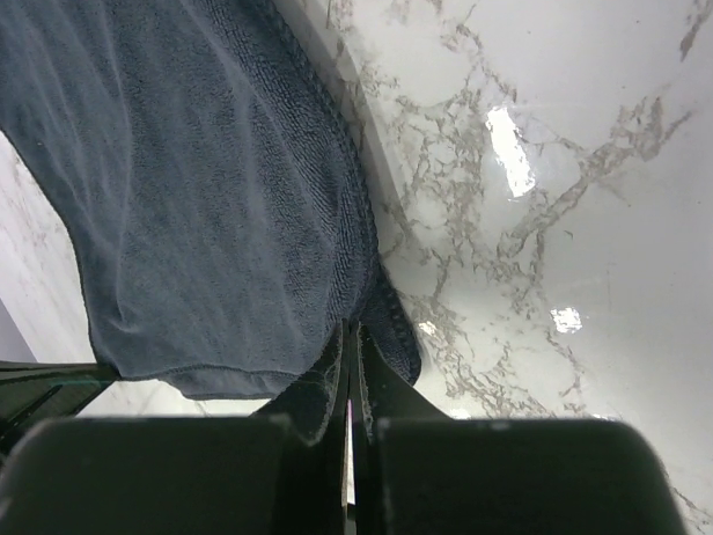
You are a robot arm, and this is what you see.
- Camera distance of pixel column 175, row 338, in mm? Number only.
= 294
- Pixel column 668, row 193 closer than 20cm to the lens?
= yes
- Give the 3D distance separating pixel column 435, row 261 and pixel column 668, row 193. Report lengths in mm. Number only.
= 72
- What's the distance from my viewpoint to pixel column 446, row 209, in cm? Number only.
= 15.0
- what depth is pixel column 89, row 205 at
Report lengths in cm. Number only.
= 30.1
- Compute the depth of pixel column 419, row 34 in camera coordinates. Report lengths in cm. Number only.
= 13.2
